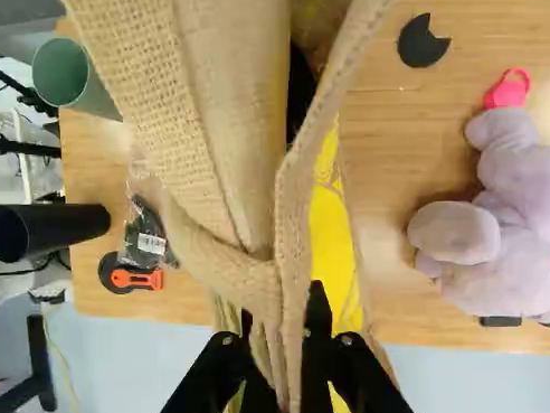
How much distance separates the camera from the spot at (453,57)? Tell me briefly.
Looks like 17.1 in.

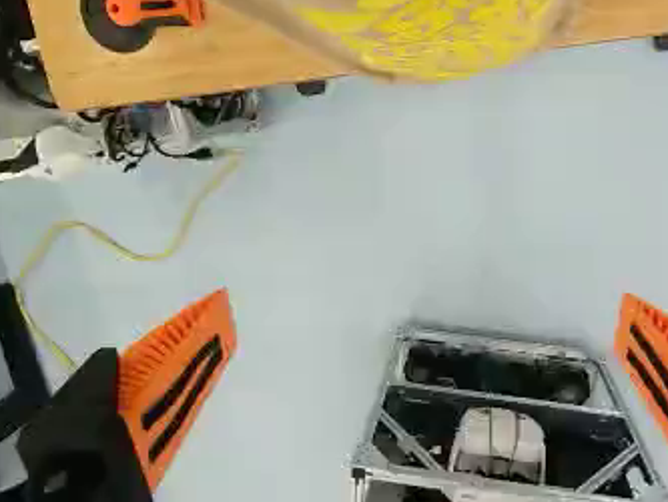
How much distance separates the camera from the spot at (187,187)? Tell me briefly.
Looks like 56.6 in.

